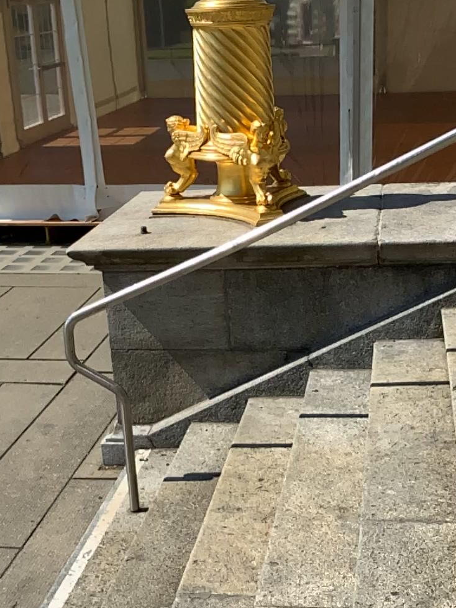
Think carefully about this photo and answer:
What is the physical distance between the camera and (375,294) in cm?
457

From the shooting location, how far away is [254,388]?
4692 mm

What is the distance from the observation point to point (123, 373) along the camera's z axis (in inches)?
193

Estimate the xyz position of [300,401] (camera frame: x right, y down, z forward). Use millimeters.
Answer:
(328, 441, 4432)

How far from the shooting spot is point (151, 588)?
342 centimetres

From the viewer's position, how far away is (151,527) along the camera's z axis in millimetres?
3807

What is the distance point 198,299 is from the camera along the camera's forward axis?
4733 millimetres

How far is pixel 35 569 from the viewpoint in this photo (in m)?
4.11

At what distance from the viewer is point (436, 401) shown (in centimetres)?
371

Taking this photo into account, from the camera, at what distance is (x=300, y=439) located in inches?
160
